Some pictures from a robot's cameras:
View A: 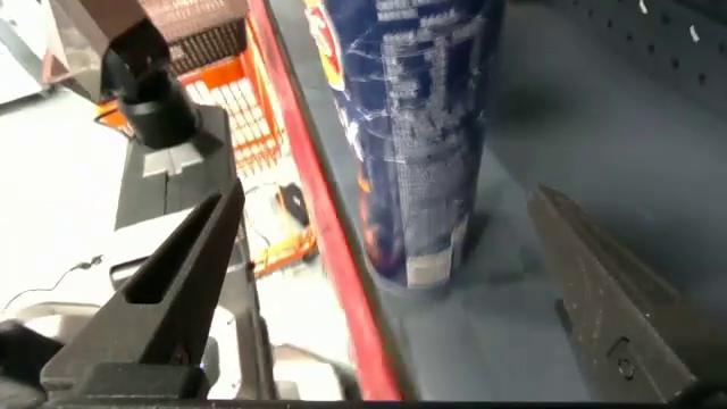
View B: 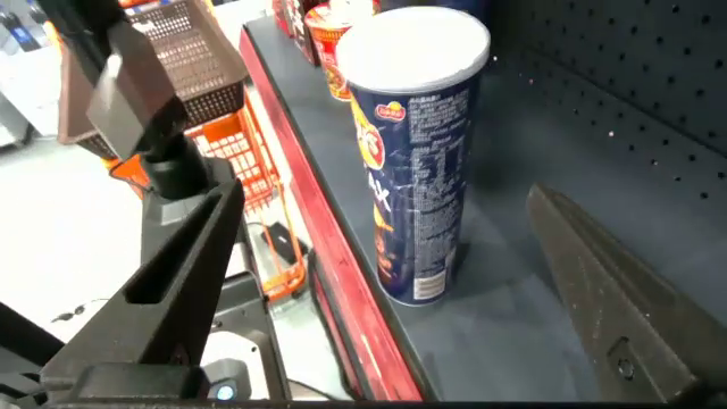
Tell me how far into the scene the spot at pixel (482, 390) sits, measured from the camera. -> around 257 millimetres
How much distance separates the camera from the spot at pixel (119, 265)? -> around 1473 millimetres
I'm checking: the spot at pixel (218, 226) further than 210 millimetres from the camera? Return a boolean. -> false
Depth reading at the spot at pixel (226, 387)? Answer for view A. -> around 329 millimetres
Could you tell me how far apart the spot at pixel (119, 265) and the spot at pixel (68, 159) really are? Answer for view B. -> around 934 millimetres
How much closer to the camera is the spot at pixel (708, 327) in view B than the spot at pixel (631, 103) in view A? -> 224 millimetres
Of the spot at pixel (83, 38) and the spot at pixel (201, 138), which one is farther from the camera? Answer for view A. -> the spot at pixel (201, 138)
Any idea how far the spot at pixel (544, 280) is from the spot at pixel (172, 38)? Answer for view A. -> around 638 millimetres
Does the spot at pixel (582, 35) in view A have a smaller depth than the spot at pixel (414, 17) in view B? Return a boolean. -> false
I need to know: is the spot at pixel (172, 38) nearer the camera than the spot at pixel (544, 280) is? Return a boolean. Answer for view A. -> false
